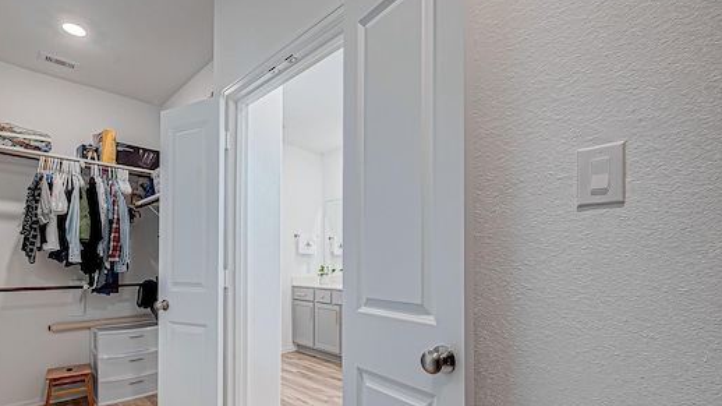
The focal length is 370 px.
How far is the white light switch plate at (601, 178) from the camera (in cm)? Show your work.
Endpoints: (601, 144), (601, 205)
Actual size ≈ 12.2 cm
Size in pixels = 205 - 144 = 61 px
Depth = focal length * actual size / size in pixels = 370 * 12.2 / 61 = 74.0 cm
